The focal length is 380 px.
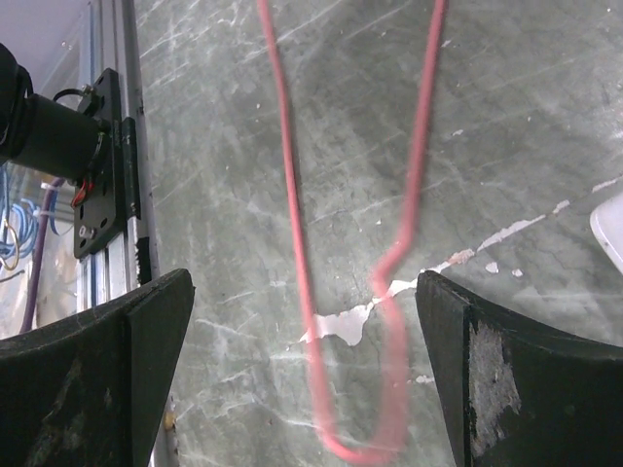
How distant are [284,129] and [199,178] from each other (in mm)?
79

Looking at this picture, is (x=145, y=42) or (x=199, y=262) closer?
(x=199, y=262)

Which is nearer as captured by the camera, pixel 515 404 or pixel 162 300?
pixel 515 404

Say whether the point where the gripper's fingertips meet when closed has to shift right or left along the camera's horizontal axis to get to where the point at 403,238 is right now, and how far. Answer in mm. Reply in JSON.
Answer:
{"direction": "right", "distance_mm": 39}

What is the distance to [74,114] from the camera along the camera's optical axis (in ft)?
1.120

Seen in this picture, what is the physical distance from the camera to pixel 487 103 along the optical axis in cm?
15.7

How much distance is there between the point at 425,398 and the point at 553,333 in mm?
72

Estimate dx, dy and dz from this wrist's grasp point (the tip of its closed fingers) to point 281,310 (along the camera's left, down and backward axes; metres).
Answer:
(0.016, 0.024, -0.044)

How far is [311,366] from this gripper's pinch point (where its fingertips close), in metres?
0.052

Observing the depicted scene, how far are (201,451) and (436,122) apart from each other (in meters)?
0.205

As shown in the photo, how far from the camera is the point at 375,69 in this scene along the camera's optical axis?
19.6 centimetres

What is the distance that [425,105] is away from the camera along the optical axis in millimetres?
173

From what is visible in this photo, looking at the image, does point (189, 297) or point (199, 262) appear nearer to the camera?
point (189, 297)

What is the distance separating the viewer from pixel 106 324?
9.0 cm

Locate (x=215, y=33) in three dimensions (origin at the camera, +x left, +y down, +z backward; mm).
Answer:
(82, -157, -302)

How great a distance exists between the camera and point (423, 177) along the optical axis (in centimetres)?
16.5

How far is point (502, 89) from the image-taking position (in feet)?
0.505

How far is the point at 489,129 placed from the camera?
0.154 metres

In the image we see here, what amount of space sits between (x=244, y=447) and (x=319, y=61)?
21.1cm

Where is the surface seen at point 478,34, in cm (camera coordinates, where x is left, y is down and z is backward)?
(-7.0, -8.6, -16.6)

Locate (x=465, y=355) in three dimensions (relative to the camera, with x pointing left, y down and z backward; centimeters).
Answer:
(-3.9, 3.3, -10.0)

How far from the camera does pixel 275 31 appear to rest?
0.836 ft

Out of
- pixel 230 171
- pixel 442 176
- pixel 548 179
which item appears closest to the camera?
pixel 548 179

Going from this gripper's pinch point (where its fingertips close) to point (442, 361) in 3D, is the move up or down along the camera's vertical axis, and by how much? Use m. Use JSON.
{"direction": "down", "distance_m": 0.024}

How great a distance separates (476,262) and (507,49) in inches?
3.55

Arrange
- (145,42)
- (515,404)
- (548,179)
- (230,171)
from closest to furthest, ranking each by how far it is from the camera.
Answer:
(515,404) → (548,179) → (230,171) → (145,42)

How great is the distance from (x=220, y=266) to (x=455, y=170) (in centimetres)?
14.4
